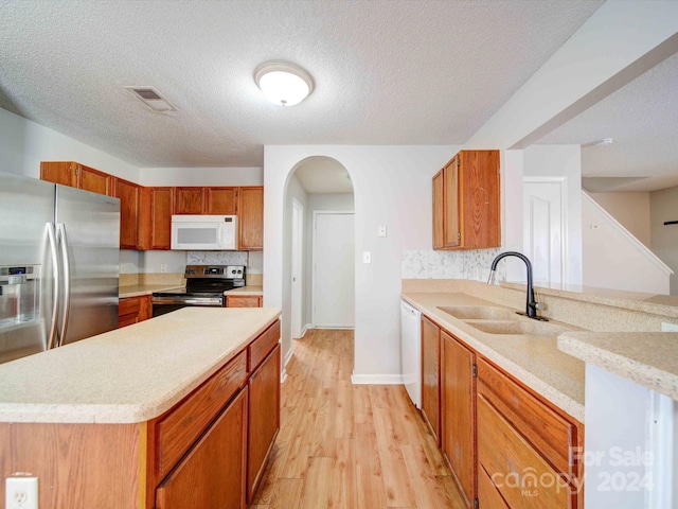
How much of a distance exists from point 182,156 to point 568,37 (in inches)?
133

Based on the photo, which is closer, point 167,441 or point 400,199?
point 167,441

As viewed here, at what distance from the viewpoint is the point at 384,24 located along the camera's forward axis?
4.23ft

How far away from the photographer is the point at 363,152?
105 inches

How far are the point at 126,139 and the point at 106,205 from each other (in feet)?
2.56

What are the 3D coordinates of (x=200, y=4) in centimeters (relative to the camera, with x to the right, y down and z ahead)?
(-63, -113, 120)

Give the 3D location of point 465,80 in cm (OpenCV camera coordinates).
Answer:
(80, -110, 167)

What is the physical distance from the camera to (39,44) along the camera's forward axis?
1.42m

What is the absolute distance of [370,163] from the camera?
267 cm

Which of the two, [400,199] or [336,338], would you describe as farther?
[336,338]

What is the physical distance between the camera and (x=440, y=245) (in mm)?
2447

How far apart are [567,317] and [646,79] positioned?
1.66 metres

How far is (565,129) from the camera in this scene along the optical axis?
2.32 meters

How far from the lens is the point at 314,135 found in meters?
2.45

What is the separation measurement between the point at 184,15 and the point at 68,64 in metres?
0.93

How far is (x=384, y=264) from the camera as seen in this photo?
2.65 metres

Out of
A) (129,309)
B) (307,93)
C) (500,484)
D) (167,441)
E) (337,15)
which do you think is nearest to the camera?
(167,441)

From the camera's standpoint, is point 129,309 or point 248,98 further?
point 129,309

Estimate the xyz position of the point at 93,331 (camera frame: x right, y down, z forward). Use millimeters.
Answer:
(-1955, 612, 2104)

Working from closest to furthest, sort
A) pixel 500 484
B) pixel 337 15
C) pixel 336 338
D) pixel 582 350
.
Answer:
pixel 582 350 → pixel 500 484 → pixel 337 15 → pixel 336 338

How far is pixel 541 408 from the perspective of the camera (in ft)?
2.41

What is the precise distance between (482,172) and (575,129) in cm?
114

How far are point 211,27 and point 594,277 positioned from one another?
13.9 feet
